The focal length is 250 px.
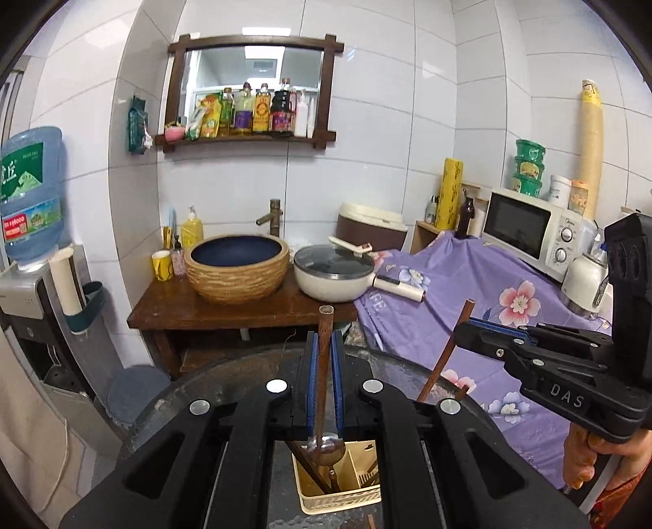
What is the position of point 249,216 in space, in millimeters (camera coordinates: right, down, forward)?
(-342, -256, 1061)

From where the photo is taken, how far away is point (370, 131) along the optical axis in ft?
3.35

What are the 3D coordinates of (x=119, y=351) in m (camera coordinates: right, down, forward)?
(-0.842, 0.319, 0.721)

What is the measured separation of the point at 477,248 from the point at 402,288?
412 mm

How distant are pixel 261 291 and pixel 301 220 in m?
0.47

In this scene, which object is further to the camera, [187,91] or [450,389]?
[187,91]

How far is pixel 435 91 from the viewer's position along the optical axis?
3.205 ft

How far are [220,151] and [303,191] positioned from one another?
1.371 ft

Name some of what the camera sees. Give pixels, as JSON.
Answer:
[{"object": "wooden-handled spoon", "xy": [324, 366]}]

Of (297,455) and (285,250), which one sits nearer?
(297,455)

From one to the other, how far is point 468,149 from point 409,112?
14.26 inches

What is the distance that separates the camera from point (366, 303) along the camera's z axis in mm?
854

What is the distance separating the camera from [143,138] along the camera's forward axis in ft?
1.91

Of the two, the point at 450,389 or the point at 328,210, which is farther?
the point at 328,210

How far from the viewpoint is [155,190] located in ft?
2.85

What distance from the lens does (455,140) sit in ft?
3.66

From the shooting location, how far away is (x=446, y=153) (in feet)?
3.77

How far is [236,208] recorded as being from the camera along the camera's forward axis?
40.61 inches
